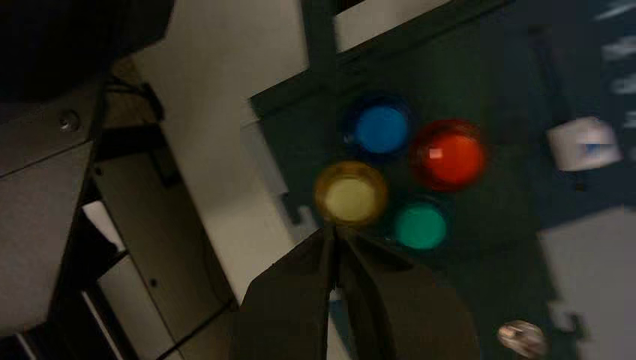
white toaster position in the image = no white toaster visible
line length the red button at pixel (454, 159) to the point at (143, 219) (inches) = 15
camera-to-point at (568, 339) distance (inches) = 6
